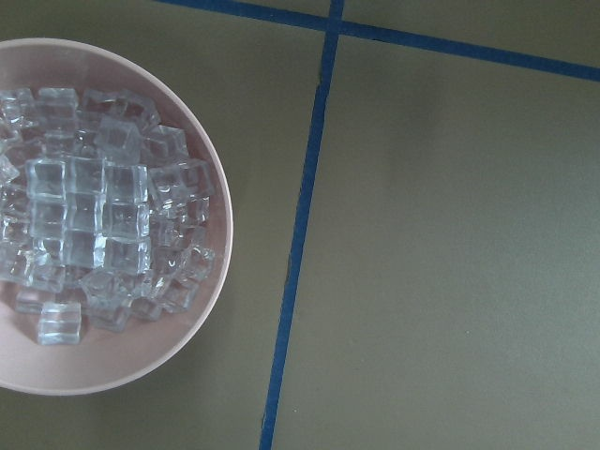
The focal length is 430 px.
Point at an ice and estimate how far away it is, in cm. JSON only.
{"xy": [59, 325], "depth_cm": 29.2}
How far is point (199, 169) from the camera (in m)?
0.277
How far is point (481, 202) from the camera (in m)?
0.349
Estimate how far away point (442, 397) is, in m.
0.365
